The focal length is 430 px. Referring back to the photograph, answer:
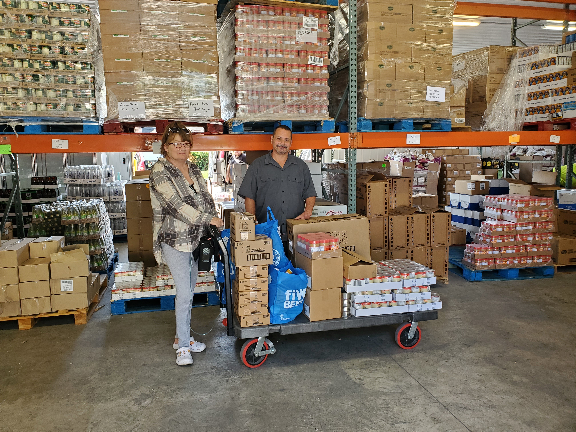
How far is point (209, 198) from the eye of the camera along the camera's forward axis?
3992mm

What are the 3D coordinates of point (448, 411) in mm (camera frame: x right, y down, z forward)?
(1153, 1404, 3104)

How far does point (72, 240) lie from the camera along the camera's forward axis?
21.7ft

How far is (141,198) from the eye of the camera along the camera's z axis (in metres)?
6.11

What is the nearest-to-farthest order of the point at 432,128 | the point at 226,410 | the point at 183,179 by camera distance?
the point at 226,410 < the point at 183,179 < the point at 432,128

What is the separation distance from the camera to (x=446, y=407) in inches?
124

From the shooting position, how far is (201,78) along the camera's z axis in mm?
4484

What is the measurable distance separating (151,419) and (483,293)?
4460 mm

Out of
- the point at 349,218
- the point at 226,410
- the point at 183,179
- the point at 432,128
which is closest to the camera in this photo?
the point at 226,410

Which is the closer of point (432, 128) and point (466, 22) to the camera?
point (432, 128)

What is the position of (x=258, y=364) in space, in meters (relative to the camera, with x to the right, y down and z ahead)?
(-0.26, 1.30, 3.79)

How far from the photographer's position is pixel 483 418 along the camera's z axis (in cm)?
301

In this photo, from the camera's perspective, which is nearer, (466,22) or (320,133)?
(320,133)

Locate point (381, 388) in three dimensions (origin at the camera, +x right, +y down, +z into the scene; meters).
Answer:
(0.74, 1.37, 3.42)

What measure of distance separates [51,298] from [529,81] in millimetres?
7251

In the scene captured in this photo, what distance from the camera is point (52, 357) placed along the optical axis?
13.1 ft

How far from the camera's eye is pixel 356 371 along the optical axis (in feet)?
12.1

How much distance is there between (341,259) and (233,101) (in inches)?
88.2

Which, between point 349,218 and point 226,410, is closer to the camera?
point 226,410

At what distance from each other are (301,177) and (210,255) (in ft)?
5.08

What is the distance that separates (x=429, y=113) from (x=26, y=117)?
447 centimetres

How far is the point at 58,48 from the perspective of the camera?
4.30 m

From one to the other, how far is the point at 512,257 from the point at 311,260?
158 inches
